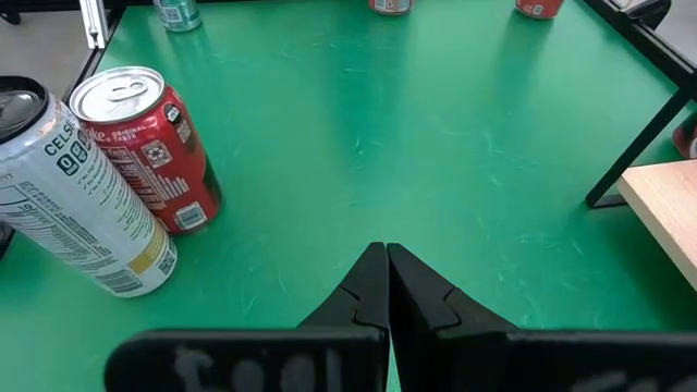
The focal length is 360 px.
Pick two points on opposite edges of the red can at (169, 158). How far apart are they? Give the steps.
Actual span ≈ 12.9 cm
Edge pixels: (101, 73), (215, 216)
Apparent span = √((215 - 101)² + (216 - 73)²) = 183 px
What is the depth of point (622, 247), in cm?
29.9
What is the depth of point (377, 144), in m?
0.368
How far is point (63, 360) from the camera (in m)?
0.238
